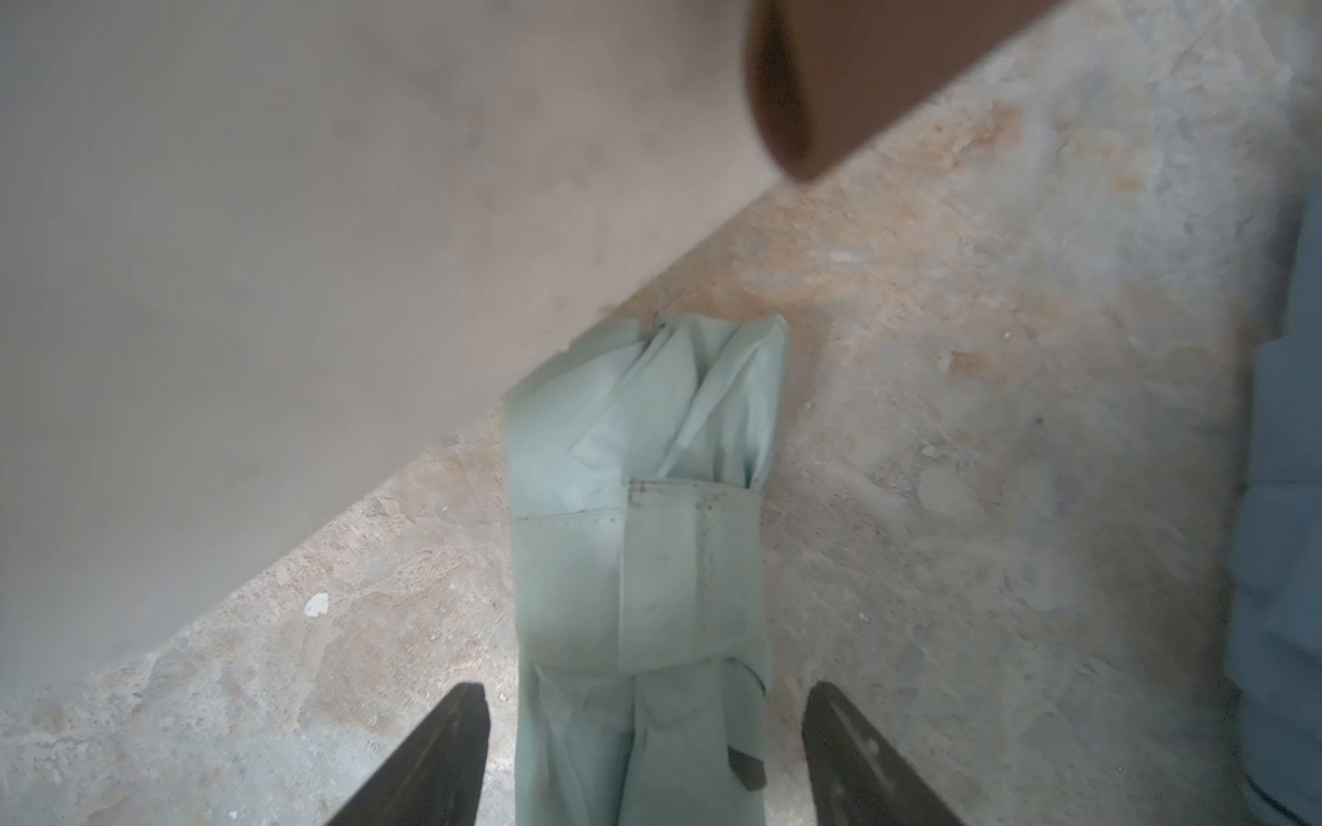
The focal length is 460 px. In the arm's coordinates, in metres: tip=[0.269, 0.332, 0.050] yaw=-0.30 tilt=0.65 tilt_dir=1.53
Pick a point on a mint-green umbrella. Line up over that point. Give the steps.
Mint-green umbrella: at (640, 422)
Going straight down, the gripper lands at: (668, 651)
Offset right in the picture ~ 0.001 m
Offset up in the picture ~ 0.052 m
Picture right, in the arm's axes = (cos(yaw), sin(yaw)) = (cos(-0.30), sin(-0.30)) = (0.955, -0.296)
Picture up, in the arm's axes = (-sin(yaw), cos(yaw)) = (0.296, 0.955)
Move = offset right * picture right + offset up * picture up = 0.001 * (0.955, -0.296) + 0.052 * (0.296, 0.955) = (0.016, 0.049) m
Goal = tip + move = (0.269, 0.332) + (0.016, 0.049) = (0.285, 0.381) m
Distance to move = sqrt(0.016**2 + 0.049**2) = 0.052 m
Lined up to begin with (within 0.02 m)? 0.052 >= 0.02, so no
